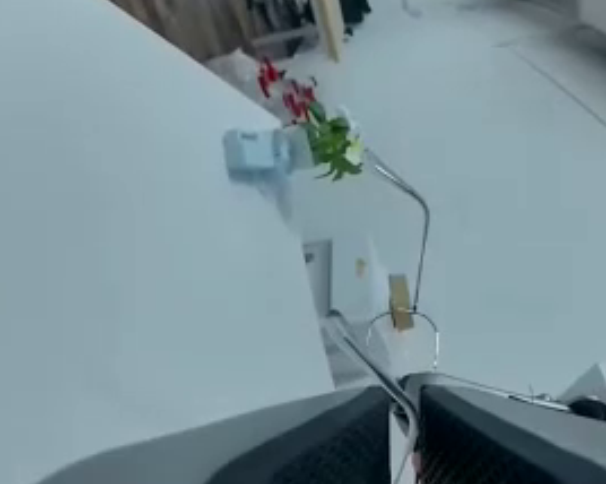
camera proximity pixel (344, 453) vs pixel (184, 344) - Pixel (344, 453)
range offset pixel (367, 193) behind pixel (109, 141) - 1.384m
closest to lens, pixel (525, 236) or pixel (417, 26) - Pixel (525, 236)
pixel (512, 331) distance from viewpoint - 0.918m
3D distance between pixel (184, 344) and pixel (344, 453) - 0.227m
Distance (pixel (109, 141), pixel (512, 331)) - 1.094m
